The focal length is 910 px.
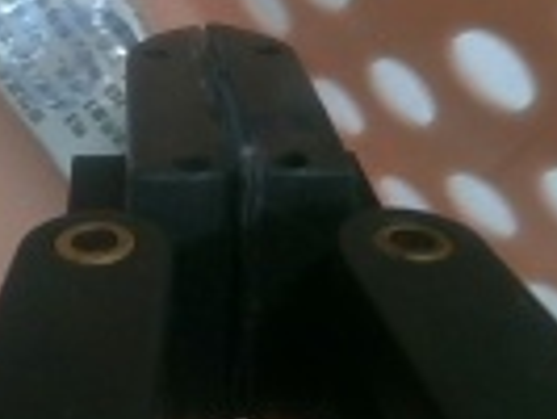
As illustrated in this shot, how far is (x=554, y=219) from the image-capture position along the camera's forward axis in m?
0.09

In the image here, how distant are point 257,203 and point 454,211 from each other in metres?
0.04

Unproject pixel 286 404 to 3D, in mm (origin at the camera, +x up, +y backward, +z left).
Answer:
(-17, -80, 0)

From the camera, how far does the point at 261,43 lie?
3.93 inches

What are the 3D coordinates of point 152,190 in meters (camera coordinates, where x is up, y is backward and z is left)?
(0.002, -0.072, 0.010)

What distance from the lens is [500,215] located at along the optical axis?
0.324ft

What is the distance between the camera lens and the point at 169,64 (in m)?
0.09

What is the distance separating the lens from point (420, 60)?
9.0 centimetres

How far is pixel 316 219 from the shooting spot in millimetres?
75

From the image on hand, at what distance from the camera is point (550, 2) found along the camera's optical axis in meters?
0.07

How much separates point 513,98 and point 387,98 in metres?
0.02

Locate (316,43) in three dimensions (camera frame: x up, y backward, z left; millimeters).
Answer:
(19, -103, -4)

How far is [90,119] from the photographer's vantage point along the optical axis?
0.11m

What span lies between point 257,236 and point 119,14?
0.146ft

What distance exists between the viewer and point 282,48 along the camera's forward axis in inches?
3.96
